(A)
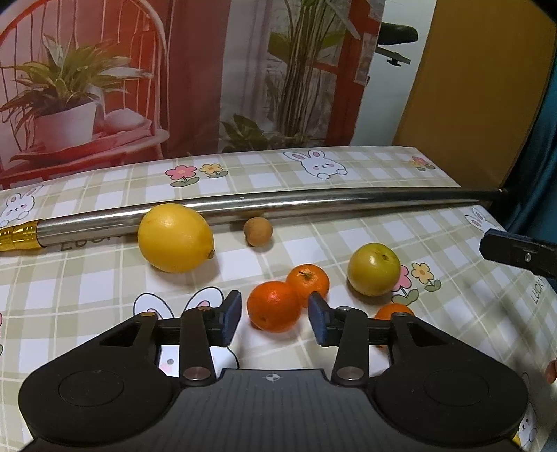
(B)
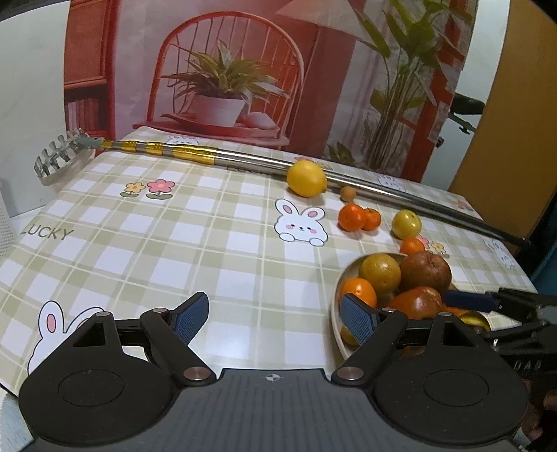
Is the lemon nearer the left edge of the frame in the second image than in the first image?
No.
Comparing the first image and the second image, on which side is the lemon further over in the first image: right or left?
Left.
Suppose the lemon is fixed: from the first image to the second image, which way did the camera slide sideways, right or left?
Left.
